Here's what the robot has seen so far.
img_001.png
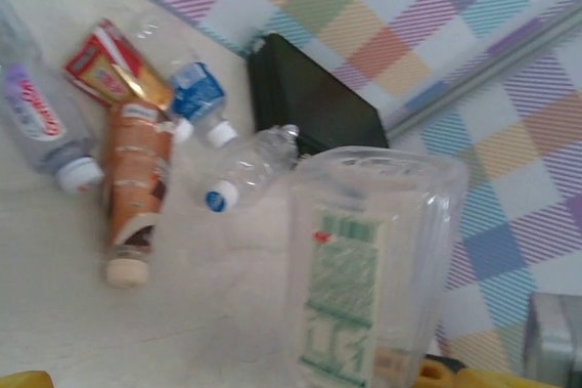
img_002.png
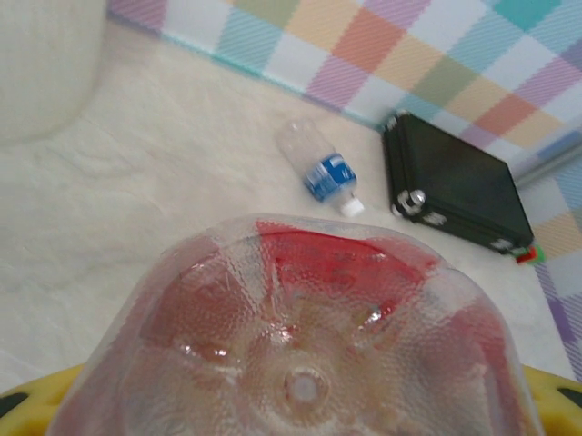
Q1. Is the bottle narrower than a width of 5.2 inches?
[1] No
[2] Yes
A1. 2

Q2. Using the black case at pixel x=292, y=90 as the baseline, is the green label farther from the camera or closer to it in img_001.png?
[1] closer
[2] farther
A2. 1

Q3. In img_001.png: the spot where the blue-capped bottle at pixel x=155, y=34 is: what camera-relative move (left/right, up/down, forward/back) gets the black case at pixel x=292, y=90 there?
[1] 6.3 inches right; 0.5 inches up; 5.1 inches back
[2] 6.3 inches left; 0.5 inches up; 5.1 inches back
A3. 2

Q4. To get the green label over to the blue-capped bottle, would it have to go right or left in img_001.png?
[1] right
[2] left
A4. 2

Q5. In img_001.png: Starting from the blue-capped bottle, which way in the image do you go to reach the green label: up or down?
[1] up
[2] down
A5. 2

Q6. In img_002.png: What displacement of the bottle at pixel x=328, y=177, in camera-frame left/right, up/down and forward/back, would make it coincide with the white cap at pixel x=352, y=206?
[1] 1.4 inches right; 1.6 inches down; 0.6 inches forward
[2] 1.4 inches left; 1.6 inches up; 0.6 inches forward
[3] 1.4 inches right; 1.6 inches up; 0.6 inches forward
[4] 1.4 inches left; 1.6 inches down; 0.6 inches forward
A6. 1

